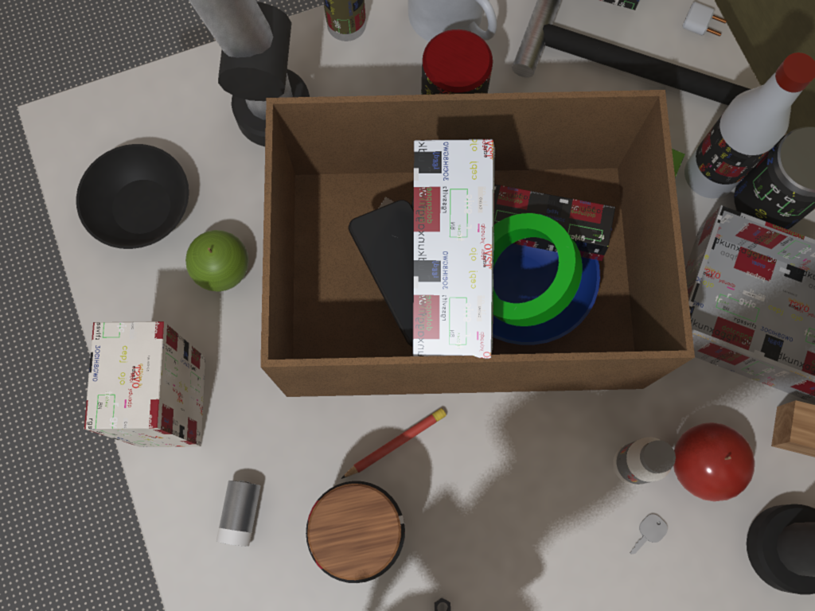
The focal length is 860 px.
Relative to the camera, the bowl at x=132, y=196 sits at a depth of 96.8 cm.
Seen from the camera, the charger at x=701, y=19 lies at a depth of 101.4 cm.
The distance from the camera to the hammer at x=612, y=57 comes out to 99.3 cm.
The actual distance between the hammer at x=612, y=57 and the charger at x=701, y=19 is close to 12.4 cm.
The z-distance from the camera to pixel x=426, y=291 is 75.3 cm.
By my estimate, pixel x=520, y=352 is 92.3 cm from the camera.
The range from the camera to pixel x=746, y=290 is 94.1 cm.
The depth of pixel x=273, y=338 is 78.5 cm.
